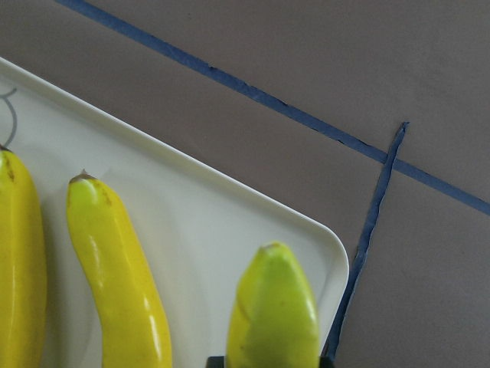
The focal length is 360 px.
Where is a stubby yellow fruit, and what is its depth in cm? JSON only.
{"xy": [272, 333], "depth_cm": 13.8}
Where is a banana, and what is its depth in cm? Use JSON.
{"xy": [104, 239], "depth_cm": 20.9}
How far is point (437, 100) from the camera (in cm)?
31.6
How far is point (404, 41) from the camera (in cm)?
31.5
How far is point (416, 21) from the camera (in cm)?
32.0
